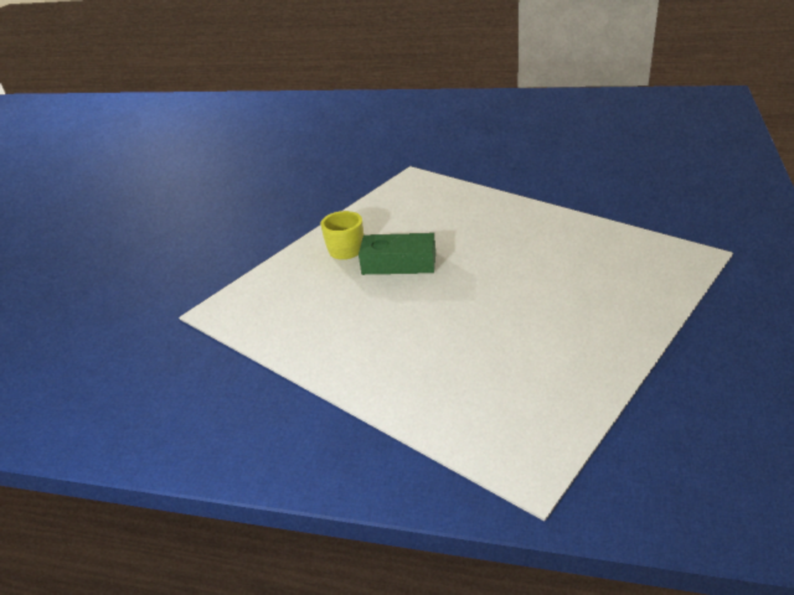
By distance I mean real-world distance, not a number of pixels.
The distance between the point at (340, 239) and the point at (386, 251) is 6 centimeters.
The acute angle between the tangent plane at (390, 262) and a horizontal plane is 90°.
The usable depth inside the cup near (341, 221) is 3 centimeters.
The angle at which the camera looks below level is 37°.
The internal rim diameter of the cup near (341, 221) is 4 centimeters.
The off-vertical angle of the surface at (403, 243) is 90°.
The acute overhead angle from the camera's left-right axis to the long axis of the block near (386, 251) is 6°.
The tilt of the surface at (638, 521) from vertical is 90°.
